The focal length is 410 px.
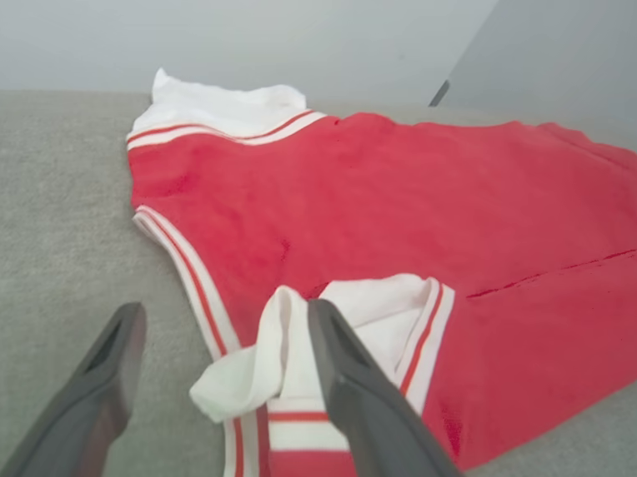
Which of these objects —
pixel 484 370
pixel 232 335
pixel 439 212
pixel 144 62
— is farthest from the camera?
pixel 144 62

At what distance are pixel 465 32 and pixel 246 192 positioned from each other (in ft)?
1.775

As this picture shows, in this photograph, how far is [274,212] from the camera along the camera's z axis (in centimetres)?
24.7

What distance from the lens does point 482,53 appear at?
2.397 feet

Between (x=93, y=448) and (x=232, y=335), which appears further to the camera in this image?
(x=232, y=335)

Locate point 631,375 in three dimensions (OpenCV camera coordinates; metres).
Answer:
(0.192, 0.085, 0.286)

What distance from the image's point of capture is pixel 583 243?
0.349 meters

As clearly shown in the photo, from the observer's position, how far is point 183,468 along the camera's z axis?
0.155m

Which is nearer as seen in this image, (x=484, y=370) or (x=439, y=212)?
(x=484, y=370)

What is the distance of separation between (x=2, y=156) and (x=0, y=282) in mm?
96

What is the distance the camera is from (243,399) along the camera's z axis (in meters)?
0.149

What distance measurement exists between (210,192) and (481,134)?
278 mm

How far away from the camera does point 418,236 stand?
11.28 inches

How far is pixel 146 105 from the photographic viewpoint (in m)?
0.296

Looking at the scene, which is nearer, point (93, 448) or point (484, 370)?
point (93, 448)

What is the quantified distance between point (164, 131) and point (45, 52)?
27.4 centimetres

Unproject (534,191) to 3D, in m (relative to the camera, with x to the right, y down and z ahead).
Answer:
(0.174, -0.039, 0.372)

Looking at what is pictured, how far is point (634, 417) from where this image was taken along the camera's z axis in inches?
10.72

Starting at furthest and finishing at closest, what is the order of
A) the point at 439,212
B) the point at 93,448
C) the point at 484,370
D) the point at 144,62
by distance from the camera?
the point at 144,62 → the point at 439,212 → the point at 484,370 → the point at 93,448

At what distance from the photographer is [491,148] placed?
394 mm

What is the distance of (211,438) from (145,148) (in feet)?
0.567

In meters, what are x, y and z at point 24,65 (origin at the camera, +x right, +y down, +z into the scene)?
(-0.319, -0.193, 0.388)

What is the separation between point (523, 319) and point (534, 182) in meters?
0.154
